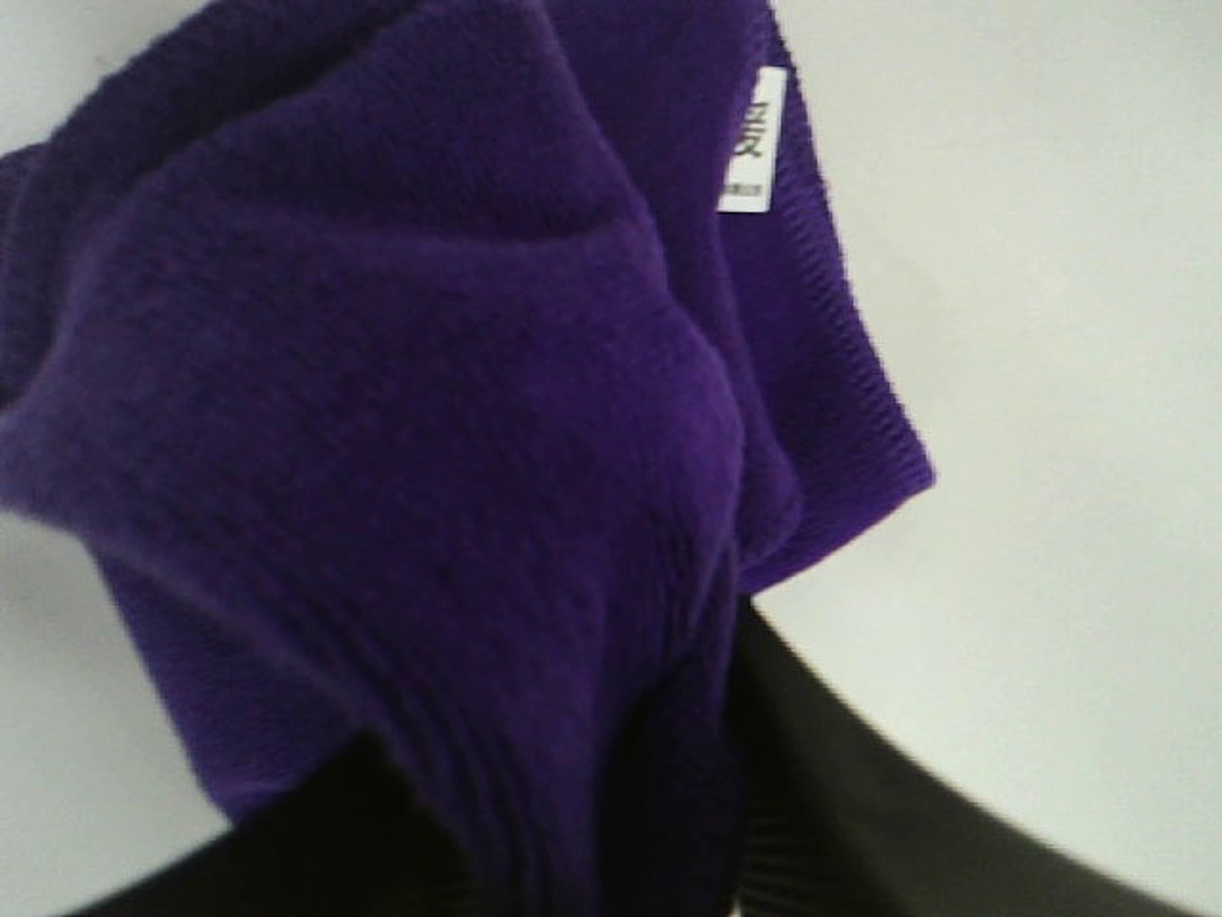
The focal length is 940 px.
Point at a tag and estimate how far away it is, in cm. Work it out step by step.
Location: (757, 138)
Endpoints: (743, 212), (779, 65)
Size in pixels = √((779 − 743)² + (212 − 65)²) = 151 px
Real size ≈ 2.9 cm
Depth = focal length × real size / size in pixels = 940 × 2.9 / 151 = 18.1 cm
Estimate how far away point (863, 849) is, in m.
0.07
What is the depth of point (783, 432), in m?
0.19
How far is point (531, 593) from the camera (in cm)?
8.4
